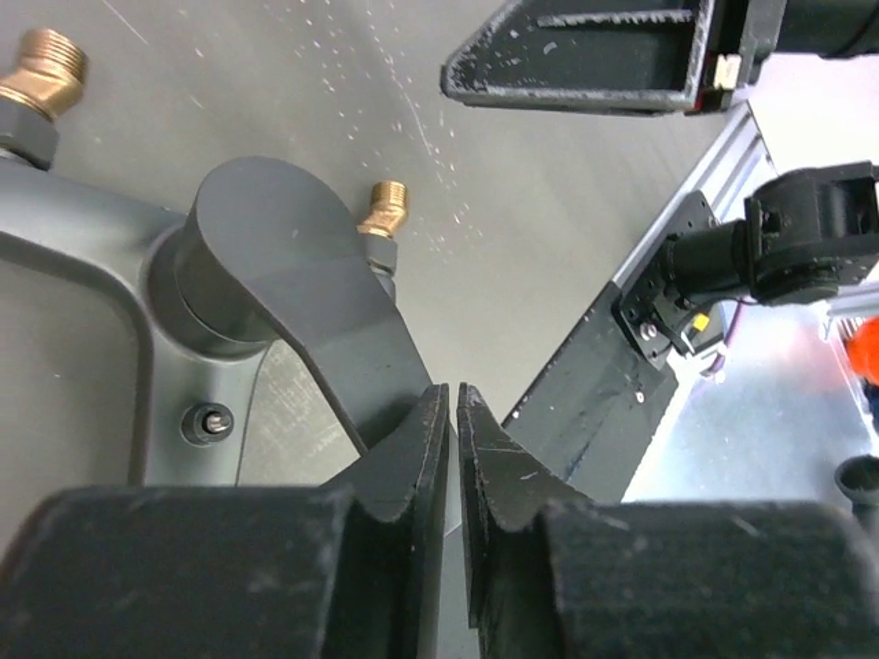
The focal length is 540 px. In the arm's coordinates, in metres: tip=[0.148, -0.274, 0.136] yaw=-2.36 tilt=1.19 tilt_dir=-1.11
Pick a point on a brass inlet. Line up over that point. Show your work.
Brass inlet: pixel (47, 83)
Spot straight below the gripper: (284, 416)
Error right in the image ≈ -0.104 m
Error up in the image ≈ 0.111 m
Image right, in the arm's axes = (cos(yaw), sin(yaw)) = (cos(-2.36), sin(-2.36)) = (-0.710, -0.704)
Image up, in the arm's axes = (-sin(yaw), cos(yaw)) = (0.704, -0.710)
Move = error right * image right + error up * image up = -0.104 * (-0.710, -0.704) + 0.111 * (0.704, -0.710) = (0.152, -0.006) m
Target = tip + move = (0.148, -0.274) + (0.152, -0.006) = (0.300, -0.280) m
Distance to move = sqrt(0.152^2 + (-0.006)^2) = 0.152 m
Lined up already (within 0.02 m)? 0.152 >= 0.02, so no
